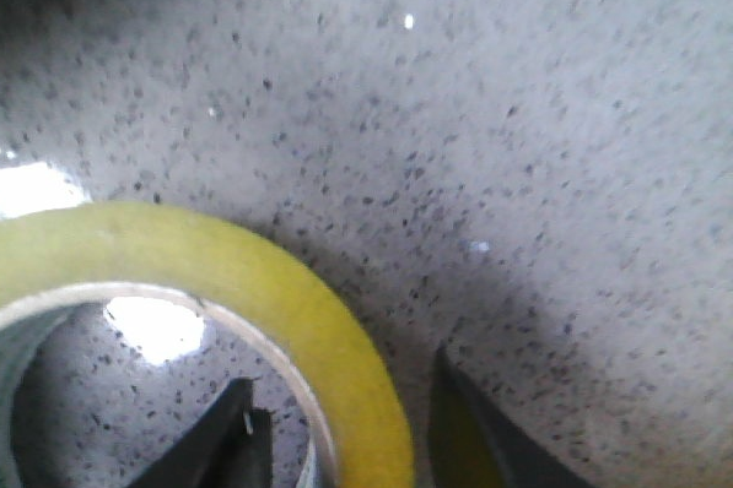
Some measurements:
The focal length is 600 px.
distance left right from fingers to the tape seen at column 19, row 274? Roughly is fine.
6 centimetres left
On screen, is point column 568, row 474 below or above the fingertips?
below
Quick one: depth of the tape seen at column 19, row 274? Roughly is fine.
11 centimetres
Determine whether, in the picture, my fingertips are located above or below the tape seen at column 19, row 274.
below
